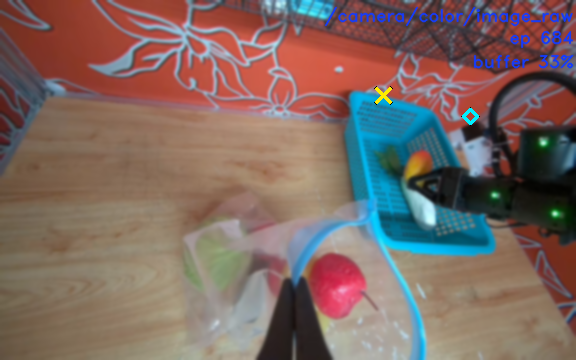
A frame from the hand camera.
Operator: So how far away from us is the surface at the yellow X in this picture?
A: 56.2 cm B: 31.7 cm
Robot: A
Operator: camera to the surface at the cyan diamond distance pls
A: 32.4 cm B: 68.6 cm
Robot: B
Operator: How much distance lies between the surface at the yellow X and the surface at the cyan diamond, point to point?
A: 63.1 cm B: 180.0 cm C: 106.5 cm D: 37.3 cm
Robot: D
